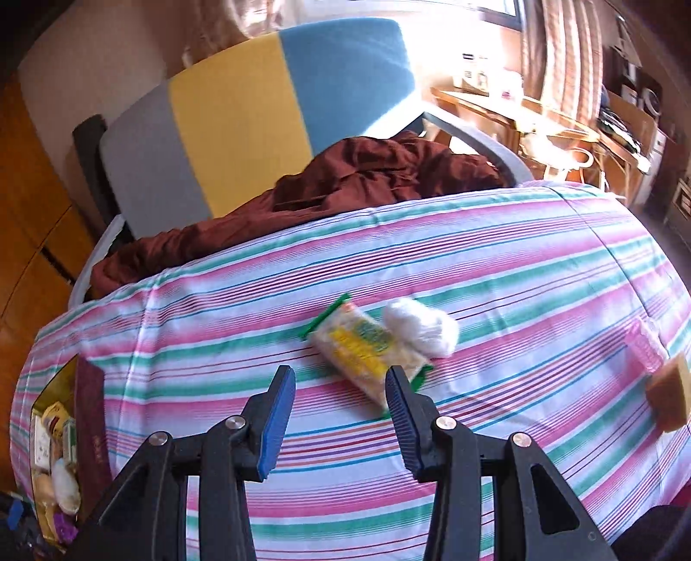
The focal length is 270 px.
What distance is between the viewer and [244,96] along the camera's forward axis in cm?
56.7

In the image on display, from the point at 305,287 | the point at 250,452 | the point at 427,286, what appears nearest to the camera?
the point at 250,452

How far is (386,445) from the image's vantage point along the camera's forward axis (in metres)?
0.179

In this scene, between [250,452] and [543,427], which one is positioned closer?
[250,452]

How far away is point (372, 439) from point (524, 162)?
3.155 ft

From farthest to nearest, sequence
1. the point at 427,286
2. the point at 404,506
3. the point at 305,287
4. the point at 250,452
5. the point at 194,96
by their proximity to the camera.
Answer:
the point at 194,96 → the point at 305,287 → the point at 427,286 → the point at 404,506 → the point at 250,452

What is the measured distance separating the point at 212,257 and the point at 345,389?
0.887 ft

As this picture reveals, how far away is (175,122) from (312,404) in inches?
35.04

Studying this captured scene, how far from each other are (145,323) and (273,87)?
70.4 centimetres

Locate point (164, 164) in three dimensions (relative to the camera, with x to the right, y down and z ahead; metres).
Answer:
(-0.580, -0.454, 0.649)

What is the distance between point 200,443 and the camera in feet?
0.225

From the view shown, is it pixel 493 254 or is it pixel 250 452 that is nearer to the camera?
pixel 250 452

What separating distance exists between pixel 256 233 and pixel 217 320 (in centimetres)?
14.6

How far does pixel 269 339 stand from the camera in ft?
0.831

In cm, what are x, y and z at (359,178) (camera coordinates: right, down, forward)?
(3.6, -22.6, 45.2)

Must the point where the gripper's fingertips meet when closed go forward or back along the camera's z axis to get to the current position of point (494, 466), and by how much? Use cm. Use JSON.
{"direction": "back", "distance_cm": 6.8}

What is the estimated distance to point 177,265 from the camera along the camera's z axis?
1.213 feet

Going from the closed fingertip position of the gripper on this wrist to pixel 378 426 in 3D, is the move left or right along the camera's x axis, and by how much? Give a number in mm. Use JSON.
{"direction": "right", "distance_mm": 29}

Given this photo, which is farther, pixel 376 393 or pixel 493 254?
pixel 493 254

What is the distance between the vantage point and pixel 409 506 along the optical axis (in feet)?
0.478

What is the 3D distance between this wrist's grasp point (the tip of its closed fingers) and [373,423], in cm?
8.9

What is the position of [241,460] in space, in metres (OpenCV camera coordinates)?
(-0.029, 0.046, 0.064)

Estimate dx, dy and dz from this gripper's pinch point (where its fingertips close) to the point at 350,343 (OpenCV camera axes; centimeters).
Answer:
(0.8, -0.2, 8.8)

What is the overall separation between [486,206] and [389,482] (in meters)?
0.351

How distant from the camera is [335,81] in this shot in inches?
22.58

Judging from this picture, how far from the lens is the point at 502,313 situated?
0.224 meters

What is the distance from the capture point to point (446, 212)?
0.318 metres
